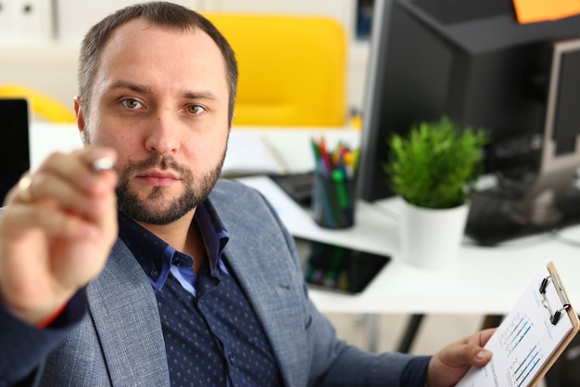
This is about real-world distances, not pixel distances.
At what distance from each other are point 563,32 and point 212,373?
47.5 inches

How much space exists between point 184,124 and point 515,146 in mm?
1089

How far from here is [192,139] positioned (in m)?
1.06

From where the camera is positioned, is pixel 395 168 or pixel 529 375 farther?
pixel 395 168

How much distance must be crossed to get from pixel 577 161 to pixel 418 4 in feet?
1.87

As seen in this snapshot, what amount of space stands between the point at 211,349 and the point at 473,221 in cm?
90

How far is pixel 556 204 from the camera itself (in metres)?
1.92

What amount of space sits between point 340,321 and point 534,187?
1.15m

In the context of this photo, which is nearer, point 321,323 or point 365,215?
point 321,323

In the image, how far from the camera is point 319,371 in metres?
1.38

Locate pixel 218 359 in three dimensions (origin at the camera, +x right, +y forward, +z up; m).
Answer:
(-0.10, 1.13, -0.24)

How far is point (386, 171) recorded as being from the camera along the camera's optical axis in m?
1.78

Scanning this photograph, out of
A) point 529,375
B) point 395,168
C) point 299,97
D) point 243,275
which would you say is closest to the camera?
point 529,375

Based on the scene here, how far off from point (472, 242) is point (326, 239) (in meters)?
0.33

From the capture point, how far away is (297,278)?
132 cm

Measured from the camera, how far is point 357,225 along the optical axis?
1798 mm

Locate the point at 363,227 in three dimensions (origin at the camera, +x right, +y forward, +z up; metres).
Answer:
(0.17, 1.79, -0.08)

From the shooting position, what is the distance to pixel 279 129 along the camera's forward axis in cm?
241

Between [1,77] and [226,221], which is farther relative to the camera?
[1,77]

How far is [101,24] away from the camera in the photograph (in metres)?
1.10

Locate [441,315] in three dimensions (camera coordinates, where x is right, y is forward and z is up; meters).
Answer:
(0.58, 2.95, -0.46)

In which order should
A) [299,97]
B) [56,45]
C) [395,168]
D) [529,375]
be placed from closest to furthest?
1. [529,375]
2. [395,168]
3. [299,97]
4. [56,45]

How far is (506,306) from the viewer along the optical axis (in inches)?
59.1
